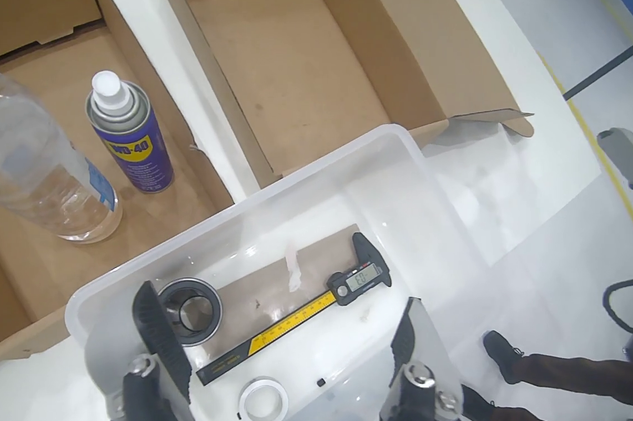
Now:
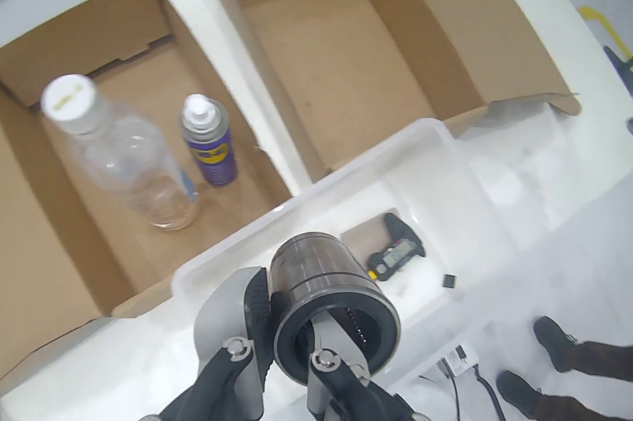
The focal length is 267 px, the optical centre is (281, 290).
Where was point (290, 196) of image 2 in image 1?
[230, 205]
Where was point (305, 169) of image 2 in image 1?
[255, 178]
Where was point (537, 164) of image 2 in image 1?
[494, 183]
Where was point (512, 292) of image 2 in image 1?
[484, 319]
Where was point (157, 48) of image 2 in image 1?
[85, 33]
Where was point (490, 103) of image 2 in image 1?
[449, 117]
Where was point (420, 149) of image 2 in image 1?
[381, 159]
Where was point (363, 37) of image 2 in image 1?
[320, 44]
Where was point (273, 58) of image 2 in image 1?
[221, 55]
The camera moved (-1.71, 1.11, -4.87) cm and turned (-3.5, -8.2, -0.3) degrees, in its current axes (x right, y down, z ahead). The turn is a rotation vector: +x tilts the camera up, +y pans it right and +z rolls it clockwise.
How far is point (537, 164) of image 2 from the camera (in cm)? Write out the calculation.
Same point in image 1: (494, 183)
Lens distortion: too large to triangulate
Depth by eye: about 36.2 cm
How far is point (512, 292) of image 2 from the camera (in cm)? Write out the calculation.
Same point in image 1: (484, 319)
Lens distortion: too large to triangulate
Depth by eye: about 25.1 cm
